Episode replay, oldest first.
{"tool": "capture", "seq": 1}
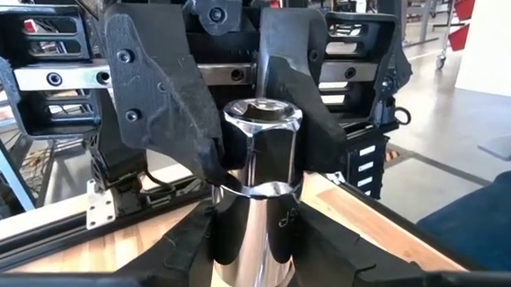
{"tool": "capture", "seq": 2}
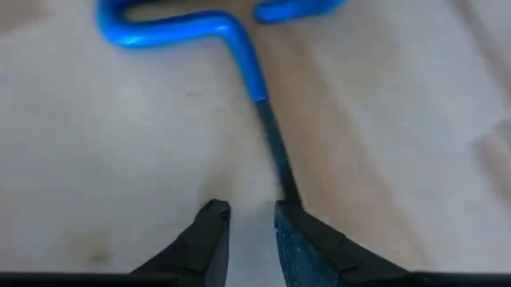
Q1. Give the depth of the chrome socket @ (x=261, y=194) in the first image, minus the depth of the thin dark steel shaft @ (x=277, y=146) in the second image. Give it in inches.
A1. -0.8 inches.

